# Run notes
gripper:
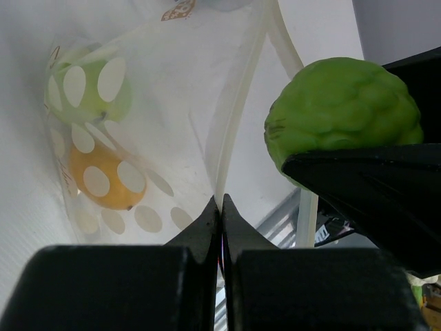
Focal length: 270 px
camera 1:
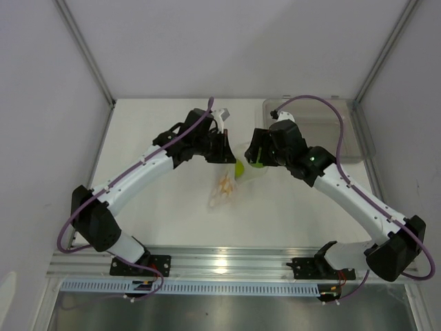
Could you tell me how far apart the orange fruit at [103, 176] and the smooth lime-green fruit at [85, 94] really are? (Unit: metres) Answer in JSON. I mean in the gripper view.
{"answer_m": 0.089}

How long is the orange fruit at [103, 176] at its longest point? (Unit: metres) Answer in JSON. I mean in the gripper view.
{"answer_m": 0.093}

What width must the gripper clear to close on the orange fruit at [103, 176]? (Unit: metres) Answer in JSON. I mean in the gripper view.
{"answer_m": 0.057}

